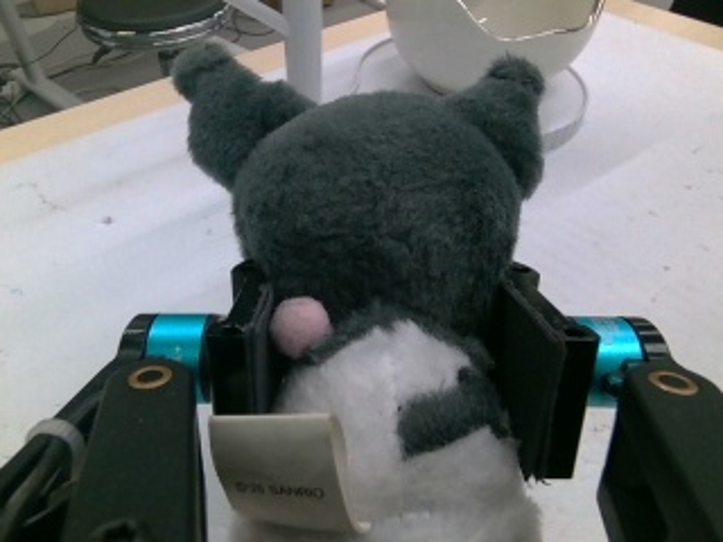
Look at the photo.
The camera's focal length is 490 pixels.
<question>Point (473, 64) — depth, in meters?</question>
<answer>Roughly 0.303 meters.</answer>
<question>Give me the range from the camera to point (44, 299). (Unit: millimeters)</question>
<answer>Depth: 223 millimeters.</answer>
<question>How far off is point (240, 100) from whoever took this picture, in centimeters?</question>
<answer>It's 9.6 centimeters away.</answer>
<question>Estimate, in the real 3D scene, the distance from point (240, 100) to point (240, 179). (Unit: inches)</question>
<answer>I get 0.8 inches.</answer>
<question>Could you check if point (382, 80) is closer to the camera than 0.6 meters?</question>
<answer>Yep</answer>
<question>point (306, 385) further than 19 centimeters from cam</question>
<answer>Nope</answer>
